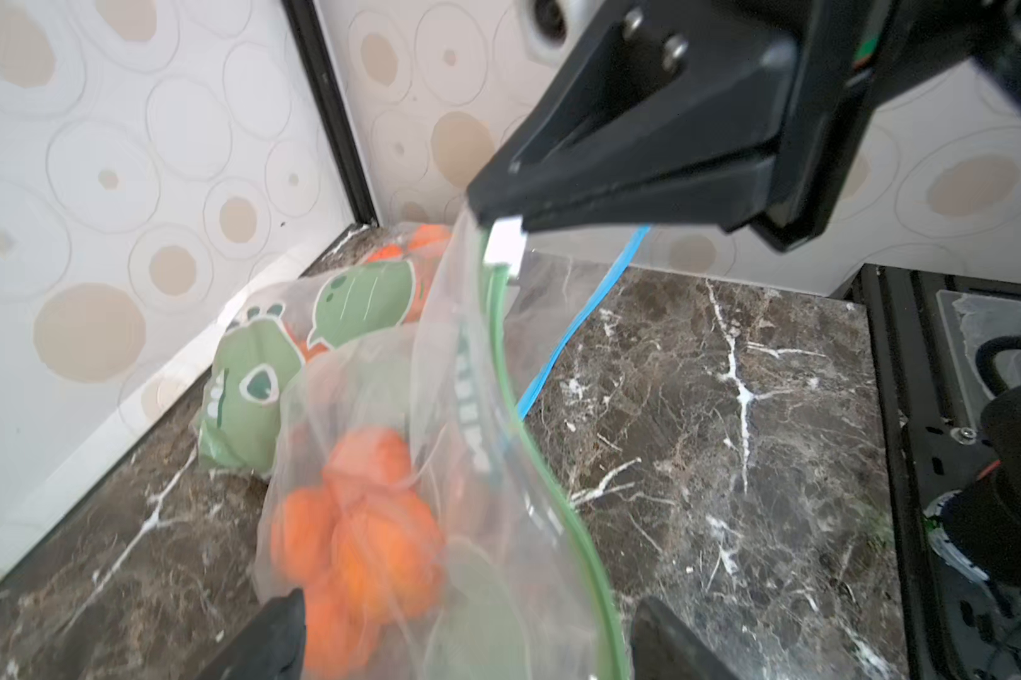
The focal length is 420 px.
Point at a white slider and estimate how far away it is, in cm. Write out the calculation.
Location: (505, 237)
Edges: (501, 265), (513, 216)
Apparent span = sqrt((513 - 501)^2 + (265 - 216)^2) = 50 px
Real span: about 1.5 cm
Distance from the camera = focal length * real span / apparent span = 420 * 1.5 / 50 = 12.6 cm
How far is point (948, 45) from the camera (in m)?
0.098
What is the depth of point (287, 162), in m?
0.631
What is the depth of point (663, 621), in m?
0.081
